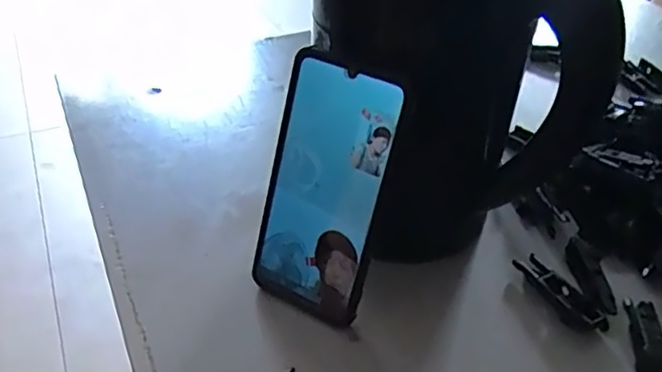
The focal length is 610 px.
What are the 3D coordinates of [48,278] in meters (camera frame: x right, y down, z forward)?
(-0.560, 0.183, 1.203)

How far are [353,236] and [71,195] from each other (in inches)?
46.40

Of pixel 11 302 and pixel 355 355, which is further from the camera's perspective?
pixel 11 302

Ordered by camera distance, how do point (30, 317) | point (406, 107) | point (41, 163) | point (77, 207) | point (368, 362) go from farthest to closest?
point (41, 163)
point (77, 207)
point (30, 317)
point (368, 362)
point (406, 107)

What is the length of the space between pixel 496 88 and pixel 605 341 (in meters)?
0.186

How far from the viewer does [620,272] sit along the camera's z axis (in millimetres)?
442

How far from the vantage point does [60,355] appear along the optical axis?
1.027m

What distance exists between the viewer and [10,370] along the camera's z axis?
1.010 meters

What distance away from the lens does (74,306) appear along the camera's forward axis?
43.89 inches

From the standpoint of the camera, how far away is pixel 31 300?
1.148 metres

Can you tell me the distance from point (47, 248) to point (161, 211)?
0.904 m

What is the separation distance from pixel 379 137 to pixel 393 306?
0.132m

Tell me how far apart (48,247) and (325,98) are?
1.095m

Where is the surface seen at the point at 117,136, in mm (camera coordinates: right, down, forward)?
(-195, -45, 554)

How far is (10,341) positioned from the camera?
3.468 feet

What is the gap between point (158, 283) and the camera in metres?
0.428

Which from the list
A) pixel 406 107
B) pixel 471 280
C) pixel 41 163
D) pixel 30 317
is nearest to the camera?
pixel 406 107

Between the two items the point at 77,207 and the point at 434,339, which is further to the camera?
the point at 77,207

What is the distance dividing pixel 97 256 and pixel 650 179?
1052mm

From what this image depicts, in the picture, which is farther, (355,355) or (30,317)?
(30,317)

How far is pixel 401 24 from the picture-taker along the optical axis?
351 mm

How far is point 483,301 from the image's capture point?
1.394ft

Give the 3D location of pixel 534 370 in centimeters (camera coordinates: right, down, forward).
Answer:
(12.8, 11.5, 38.0)
